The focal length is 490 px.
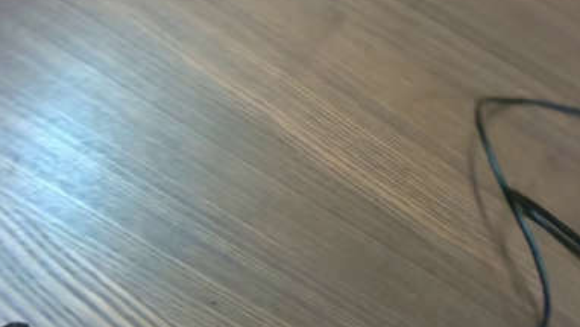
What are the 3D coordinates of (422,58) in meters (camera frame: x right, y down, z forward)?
(0.090, -0.071, 0.337)

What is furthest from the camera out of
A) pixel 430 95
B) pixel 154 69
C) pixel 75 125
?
pixel 430 95

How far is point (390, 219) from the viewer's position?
29.3cm

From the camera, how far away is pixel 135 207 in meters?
0.268

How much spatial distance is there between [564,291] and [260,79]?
226mm

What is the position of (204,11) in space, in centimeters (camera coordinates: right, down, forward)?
(-5.5, -9.7, 31.7)

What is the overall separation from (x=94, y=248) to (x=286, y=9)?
0.192m

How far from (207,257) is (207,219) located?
21mm

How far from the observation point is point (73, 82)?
285 millimetres

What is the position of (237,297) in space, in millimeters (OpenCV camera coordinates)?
(-28, 72, 262)

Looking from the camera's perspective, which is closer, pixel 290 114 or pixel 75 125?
pixel 75 125

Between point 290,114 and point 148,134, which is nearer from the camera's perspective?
point 148,134

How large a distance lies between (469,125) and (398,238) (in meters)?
0.095

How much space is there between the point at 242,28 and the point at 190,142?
8.6 cm

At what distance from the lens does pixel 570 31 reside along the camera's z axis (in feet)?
1.217

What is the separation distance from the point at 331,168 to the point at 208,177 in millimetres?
73

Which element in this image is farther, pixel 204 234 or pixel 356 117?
pixel 356 117

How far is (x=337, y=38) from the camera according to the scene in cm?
33.0

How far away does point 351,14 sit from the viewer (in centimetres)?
33.9

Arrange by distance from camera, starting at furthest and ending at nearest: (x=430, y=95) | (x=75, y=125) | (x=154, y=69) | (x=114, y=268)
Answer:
1. (x=430, y=95)
2. (x=154, y=69)
3. (x=75, y=125)
4. (x=114, y=268)

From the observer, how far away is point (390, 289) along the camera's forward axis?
27.9 centimetres

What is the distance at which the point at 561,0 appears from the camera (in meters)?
0.380

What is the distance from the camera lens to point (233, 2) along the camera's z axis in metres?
0.324
